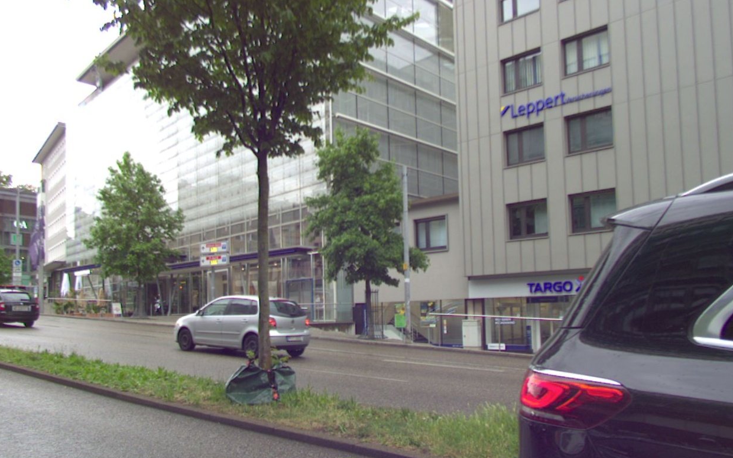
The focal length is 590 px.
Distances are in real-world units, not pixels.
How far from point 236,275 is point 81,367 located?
32.1m

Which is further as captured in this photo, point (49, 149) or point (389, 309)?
point (49, 149)

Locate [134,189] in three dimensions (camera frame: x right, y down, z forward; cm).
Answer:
(-1347, -227, 3343)

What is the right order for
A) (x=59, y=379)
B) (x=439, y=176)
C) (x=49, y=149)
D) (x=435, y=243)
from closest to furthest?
(x=59, y=379)
(x=435, y=243)
(x=439, y=176)
(x=49, y=149)

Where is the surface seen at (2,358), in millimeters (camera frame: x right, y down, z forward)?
(-6959, 2384, 10568)

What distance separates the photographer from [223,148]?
827 centimetres

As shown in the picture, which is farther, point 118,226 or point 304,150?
point 118,226

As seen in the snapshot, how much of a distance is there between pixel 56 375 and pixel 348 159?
13821 millimetres

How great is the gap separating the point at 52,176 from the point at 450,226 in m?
64.1

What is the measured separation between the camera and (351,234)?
20617 millimetres

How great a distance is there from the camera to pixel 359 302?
31.3m

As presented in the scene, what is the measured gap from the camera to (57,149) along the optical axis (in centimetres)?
7155

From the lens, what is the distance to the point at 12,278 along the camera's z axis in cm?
4099

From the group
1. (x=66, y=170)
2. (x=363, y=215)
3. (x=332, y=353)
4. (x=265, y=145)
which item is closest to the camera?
(x=265, y=145)

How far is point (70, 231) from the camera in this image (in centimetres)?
6348

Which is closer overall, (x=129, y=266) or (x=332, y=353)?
(x=332, y=353)

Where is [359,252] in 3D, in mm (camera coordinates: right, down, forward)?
(-264, 787, 20183)

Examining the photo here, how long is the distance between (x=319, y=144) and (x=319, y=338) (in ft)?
21.2

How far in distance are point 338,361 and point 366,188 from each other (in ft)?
28.2

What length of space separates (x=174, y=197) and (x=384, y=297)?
2246 cm

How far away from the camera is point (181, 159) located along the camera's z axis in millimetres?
44542

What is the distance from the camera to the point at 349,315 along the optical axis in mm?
31402

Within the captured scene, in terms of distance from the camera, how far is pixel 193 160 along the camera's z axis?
1713 inches
